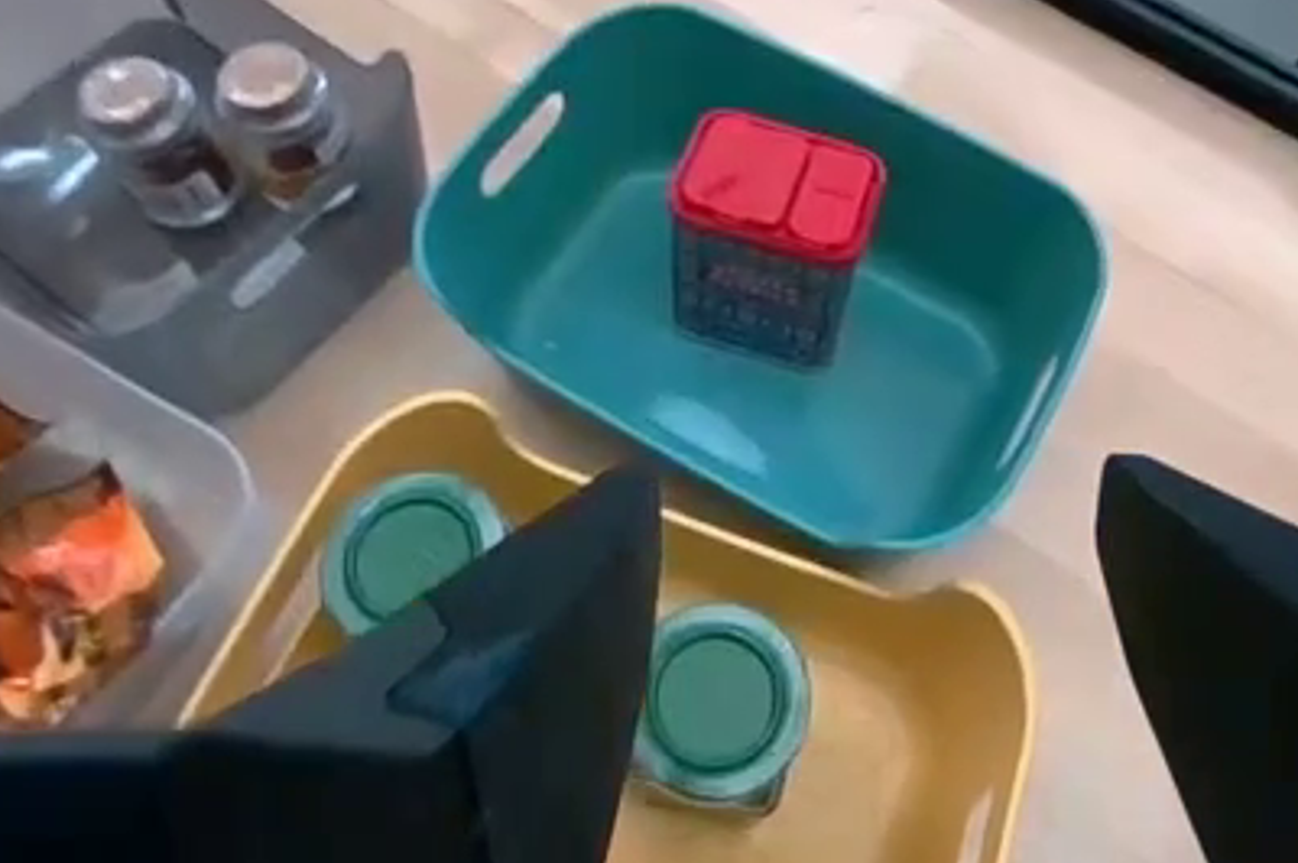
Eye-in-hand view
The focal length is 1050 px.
Between saying the green-lidded jar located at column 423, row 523 is on the photo's right and saying it is on the photo's left, which is accurate, the second or the first?
The second.

From the camera's view, to catch the lid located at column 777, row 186 before it topples sideways into the green-lidded jar, put the support on its left or right side?
Left.

With pixel rows counted downward from the top edge, which has the larger row number, the lid or the green-lidded jar?
The green-lidded jar.

A horizontal line sweeps up the photo from the bottom edge. Which of the lid or the green-lidded jar does it touch first?
The green-lidded jar.

